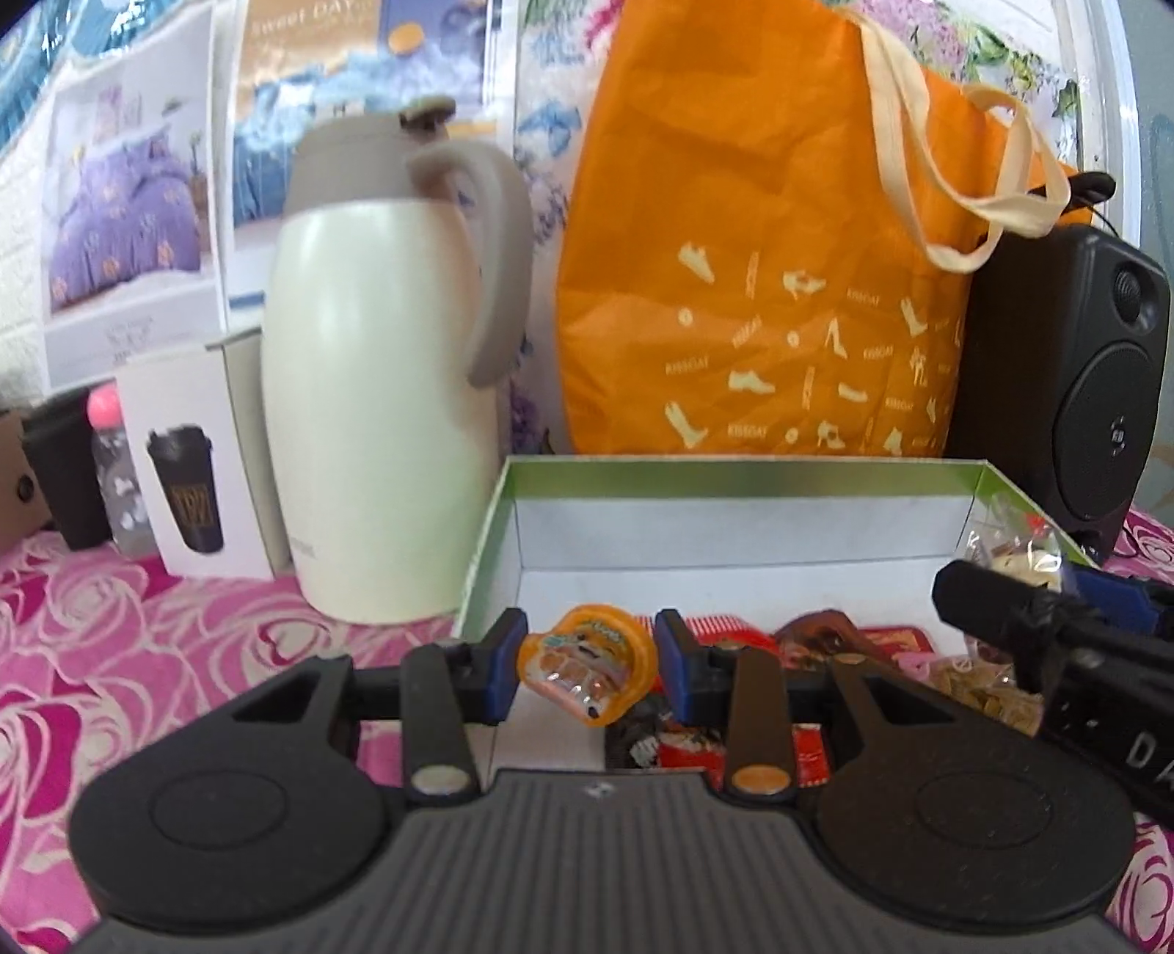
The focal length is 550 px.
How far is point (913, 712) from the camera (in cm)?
7.4
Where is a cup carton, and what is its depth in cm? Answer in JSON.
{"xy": [191, 478], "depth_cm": 25.6}
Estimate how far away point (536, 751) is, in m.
0.197
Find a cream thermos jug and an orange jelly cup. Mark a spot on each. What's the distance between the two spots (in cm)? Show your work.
Cream thermos jug: pixel (375, 412), depth ≈ 23.0 cm
Orange jelly cup: pixel (588, 665), depth ≈ 13.5 cm
Gap across the image ≈ 12.7 cm
Depth gap = 23.0 - 13.5 = 9.5 cm
Total distance = √(gap across the image² + depth gap²) = √(12.7² + 9.5²) = 15.9 cm
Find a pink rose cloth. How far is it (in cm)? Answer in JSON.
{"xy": [147, 646], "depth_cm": 20.9}
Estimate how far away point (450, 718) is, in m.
0.075
